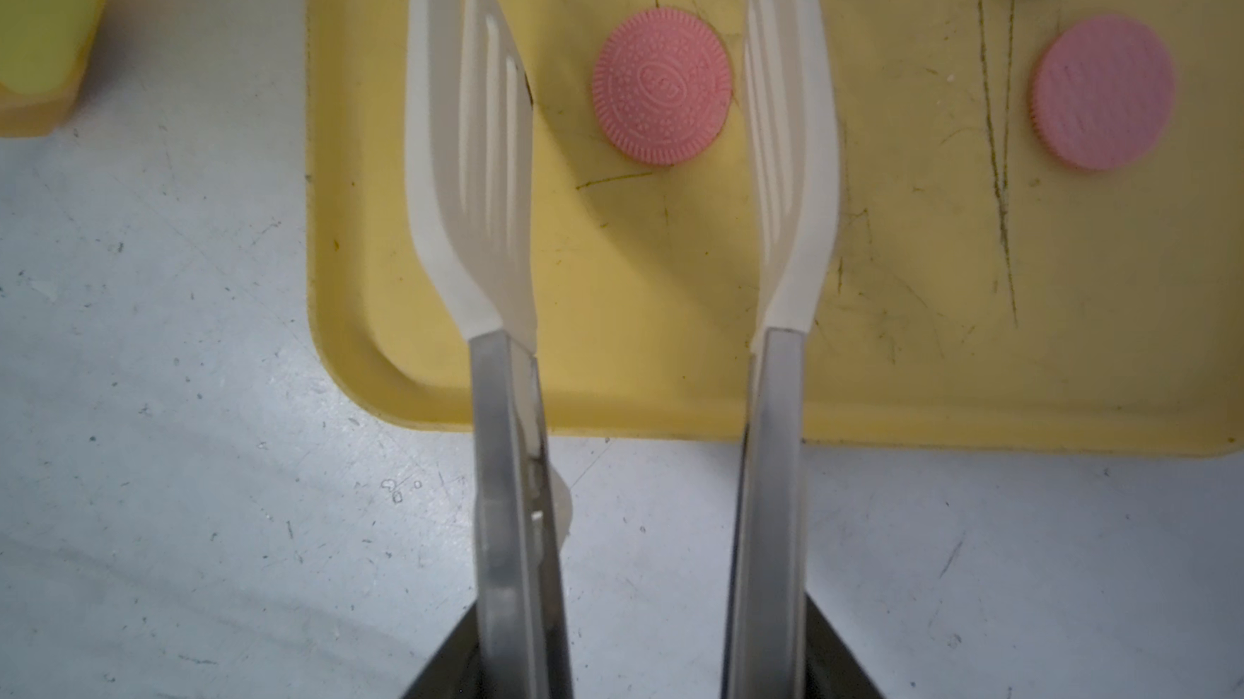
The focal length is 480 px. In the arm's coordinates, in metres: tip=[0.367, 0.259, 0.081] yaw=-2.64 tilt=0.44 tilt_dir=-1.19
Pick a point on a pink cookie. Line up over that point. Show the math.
Pink cookie: at (1102, 90)
Going straight down, the gripper lands at: (634, 483)
Offset right in the picture ~ 0.146 m
Offset up in the picture ~ 0.120 m
Picture right, in the arm's axes = (cos(yaw), sin(yaw)) = (cos(-2.64), sin(-2.64)) = (-0.877, -0.481)
Picture up, in the arm's axes = (-sin(yaw), cos(yaw)) = (0.481, -0.877)
Move = offset right * picture right + offset up * picture up = 0.146 * (-0.877, -0.481) + 0.120 * (0.481, -0.877) = (-0.070, -0.175) m
Goal = tip + move = (0.367, 0.259) + (-0.070, -0.175) = (0.297, 0.084) m
Distance to move = sqrt((-0.070)**2 + (-0.175)**2) = 0.188 m
Lined up before the move (within 0.02 m)? 0.188 >= 0.02, so no
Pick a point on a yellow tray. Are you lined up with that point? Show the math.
Yellow tray: at (1088, 312)
Going straight down, the gripper lands at: (634, 483)
Offset right in the picture ~ 0.149 m
Offset up in the picture ~ 0.055 m
Picture right, in the arm's axes = (cos(yaw), sin(yaw)) = (cos(-2.64), sin(-2.64)) = (-0.877, -0.481)
Picture up, in the arm's axes = (-sin(yaw), cos(yaw)) = (0.481, -0.877)
Move = offset right * picture right + offset up * picture up = 0.149 * (-0.877, -0.481) + 0.055 * (0.481, -0.877) = (-0.104, -0.120) m
Goal = tip + move = (0.367, 0.259) + (-0.104, -0.120) = (0.263, 0.139) m
Distance to move = sqrt((-0.104)**2 + (-0.120)**2) = 0.159 m
Lined up (within 0.02 m)? 0.159 >= 0.02, so no
